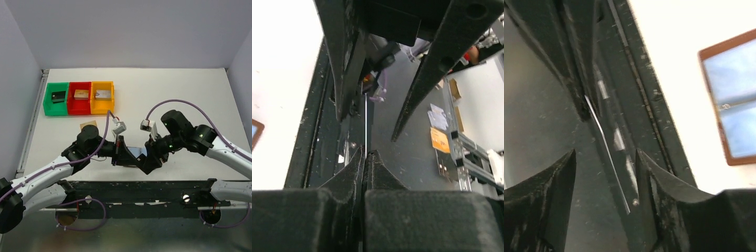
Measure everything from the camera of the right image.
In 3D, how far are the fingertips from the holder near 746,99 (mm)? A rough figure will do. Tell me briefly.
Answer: Distance from the fingertips to the holder near 746,99: 201 mm.
